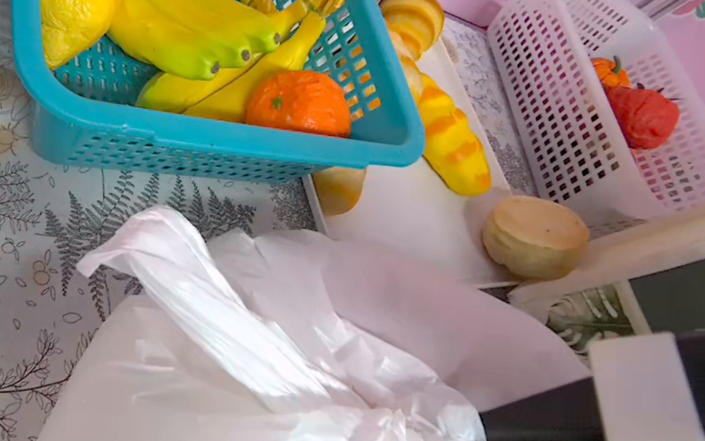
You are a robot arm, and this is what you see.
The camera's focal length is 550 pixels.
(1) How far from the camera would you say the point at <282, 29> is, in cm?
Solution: 41.3
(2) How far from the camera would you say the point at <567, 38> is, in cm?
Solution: 66.9
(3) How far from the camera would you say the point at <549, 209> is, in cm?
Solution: 57.2
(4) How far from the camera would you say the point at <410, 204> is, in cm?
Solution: 52.7
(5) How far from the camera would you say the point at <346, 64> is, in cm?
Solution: 41.2
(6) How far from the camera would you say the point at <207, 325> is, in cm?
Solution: 18.6
